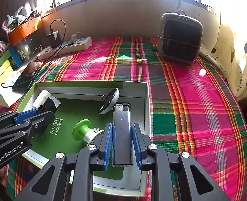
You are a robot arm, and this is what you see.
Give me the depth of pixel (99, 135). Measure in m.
0.096 m.

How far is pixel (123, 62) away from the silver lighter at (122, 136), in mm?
198 mm.

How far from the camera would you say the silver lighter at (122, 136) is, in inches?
4.3 in.

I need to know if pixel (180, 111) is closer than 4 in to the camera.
No.

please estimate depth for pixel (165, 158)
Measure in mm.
64 mm.

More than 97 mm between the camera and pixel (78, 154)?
No.

